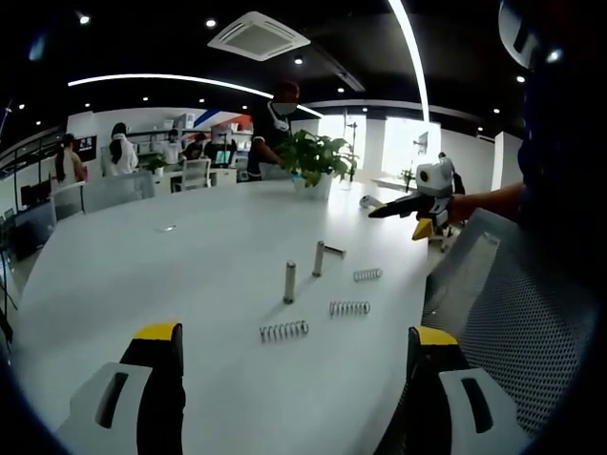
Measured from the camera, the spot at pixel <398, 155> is 447.0 centimetres away.
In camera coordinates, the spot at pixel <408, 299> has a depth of 26.7 centimetres.
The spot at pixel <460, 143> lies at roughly 345.0 centimetres from the camera.
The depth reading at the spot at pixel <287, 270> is 24.6 centimetres.
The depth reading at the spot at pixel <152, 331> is 7.0 centimetres.
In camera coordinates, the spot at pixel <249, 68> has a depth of 320.4 centimetres.
